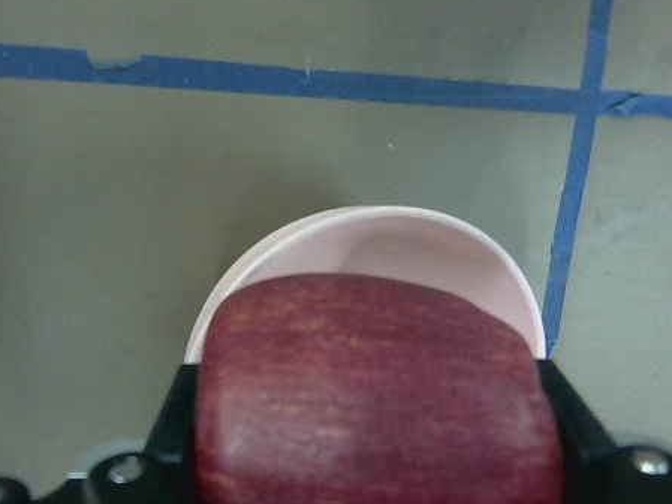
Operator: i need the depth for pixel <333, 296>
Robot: 138 mm
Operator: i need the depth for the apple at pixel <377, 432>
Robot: 118 mm
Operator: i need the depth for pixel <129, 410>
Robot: 250 mm
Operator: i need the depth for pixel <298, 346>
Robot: 127 mm
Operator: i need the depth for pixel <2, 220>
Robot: 219 mm
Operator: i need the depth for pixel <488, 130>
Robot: 269 mm
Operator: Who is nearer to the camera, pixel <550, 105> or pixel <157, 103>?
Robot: pixel <157, 103>
